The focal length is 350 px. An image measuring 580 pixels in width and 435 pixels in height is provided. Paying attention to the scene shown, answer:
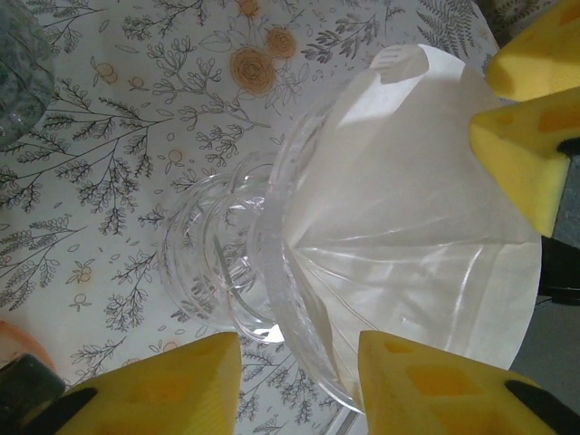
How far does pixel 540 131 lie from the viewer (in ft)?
0.302

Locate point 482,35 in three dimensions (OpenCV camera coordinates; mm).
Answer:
(247, -237, 455)

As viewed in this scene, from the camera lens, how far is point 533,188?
96 mm

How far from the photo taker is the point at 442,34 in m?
0.412

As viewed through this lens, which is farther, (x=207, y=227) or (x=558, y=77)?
(x=207, y=227)

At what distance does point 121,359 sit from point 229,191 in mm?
132

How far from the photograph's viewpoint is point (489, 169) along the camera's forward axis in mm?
113

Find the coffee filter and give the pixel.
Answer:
[417, 208]

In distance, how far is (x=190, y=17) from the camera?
26.2 centimetres

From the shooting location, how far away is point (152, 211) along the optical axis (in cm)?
23.6

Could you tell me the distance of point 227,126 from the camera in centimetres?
26.9

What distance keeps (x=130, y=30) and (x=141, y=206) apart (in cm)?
12.1

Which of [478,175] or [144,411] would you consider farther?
[478,175]

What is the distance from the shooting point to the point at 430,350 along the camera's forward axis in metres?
0.077

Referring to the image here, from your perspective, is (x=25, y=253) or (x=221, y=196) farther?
(x=221, y=196)

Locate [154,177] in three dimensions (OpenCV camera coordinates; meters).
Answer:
(-0.094, -0.028, 0.239)

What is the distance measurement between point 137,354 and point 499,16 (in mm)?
613

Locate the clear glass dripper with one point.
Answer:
(217, 264)

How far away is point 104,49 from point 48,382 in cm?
21.9
